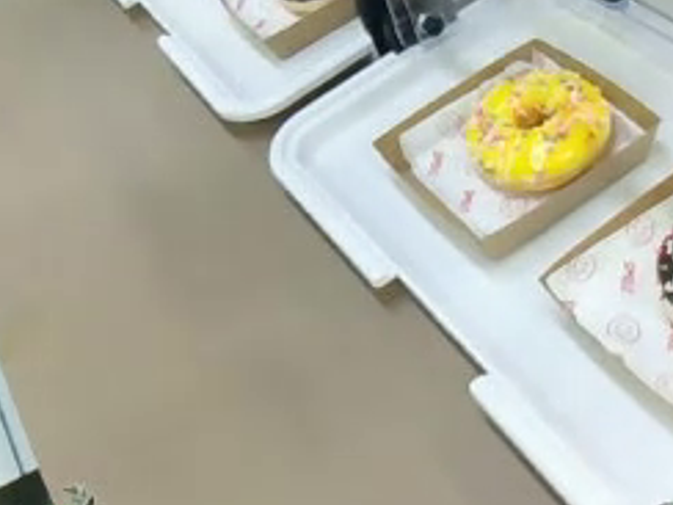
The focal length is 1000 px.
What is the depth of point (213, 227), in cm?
71.3
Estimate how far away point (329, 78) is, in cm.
75.4
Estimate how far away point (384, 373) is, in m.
0.581
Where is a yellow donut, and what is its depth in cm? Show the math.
Position in the image: (539, 125)
Edge pixels: (476, 161), (601, 99)
Apparent size = √((601 - 476)² + (161 - 99)²) = 140 px
Physical size ≈ 9.0 cm
Depth = focal length × physical size / apparent size = 1000 × 9.0 / 140 = 64.3 cm
